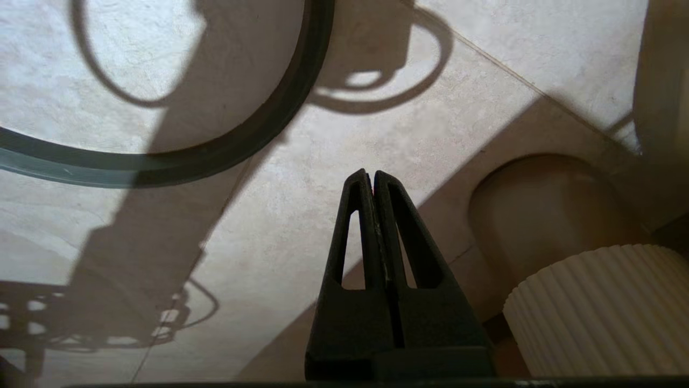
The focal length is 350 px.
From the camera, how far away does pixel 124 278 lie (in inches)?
14.16

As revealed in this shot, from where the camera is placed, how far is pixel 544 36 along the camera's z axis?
0.232 meters

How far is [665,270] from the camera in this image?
0.782 feet

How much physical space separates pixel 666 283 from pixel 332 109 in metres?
0.256

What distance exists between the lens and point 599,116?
0.301 metres

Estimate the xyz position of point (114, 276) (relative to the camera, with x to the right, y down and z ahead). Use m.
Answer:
(-0.235, 0.081, 0.354)

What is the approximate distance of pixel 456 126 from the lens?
284mm

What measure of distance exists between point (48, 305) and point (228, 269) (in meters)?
0.194

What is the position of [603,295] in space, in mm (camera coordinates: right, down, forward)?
(178, 68, 239)

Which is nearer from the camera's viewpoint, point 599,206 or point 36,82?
point 36,82

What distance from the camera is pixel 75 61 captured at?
0.635 feet

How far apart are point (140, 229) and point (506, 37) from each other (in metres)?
0.330

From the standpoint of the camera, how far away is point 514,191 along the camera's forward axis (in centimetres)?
31.0

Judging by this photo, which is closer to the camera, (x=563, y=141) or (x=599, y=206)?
(x=599, y=206)

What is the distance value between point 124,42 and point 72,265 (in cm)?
24.6

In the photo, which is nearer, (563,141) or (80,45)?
(80,45)

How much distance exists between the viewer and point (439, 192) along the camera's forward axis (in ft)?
1.122

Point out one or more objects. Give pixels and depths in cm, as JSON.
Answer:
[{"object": "cream ribbed cylinder", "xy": [597, 310], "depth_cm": 23.8}]
